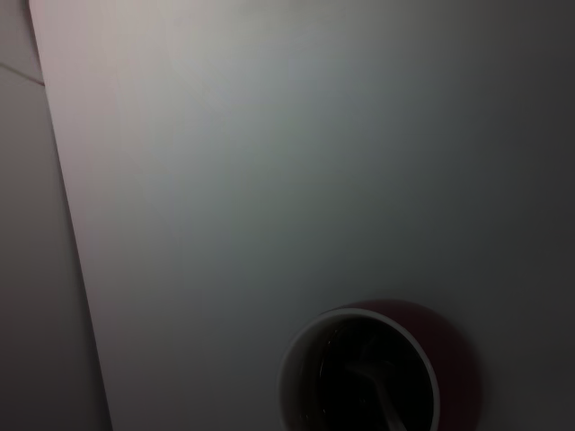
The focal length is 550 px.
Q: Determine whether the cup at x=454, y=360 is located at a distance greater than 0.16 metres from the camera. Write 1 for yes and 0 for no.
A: 1
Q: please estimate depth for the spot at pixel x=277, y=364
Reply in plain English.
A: As far as I can tell, the spot at pixel x=277, y=364 is 0.365 metres from the camera.
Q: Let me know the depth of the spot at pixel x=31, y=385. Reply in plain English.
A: Relative to the camera, the spot at pixel x=31, y=385 sits at a depth of 0.395 metres.
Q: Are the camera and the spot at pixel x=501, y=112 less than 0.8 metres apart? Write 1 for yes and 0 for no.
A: 1
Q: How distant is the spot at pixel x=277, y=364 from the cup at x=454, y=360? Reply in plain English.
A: A straight line from the cup at x=454, y=360 to the spot at pixel x=277, y=364 would be 0.115 metres long.
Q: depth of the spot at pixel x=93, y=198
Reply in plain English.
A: From where the picture was taken, the spot at pixel x=93, y=198 is about 0.480 metres away.
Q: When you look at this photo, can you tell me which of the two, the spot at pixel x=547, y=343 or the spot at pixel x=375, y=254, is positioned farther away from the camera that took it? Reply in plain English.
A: Of the two, the spot at pixel x=547, y=343 and the spot at pixel x=375, y=254, the farther is the spot at pixel x=375, y=254.
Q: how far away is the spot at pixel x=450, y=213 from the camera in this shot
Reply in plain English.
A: Measured from the camera, the spot at pixel x=450, y=213 is 0.327 metres away.
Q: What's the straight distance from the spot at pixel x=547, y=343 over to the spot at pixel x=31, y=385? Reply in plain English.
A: Between the spot at pixel x=547, y=343 and the spot at pixel x=31, y=385, the distance is 0.339 metres.
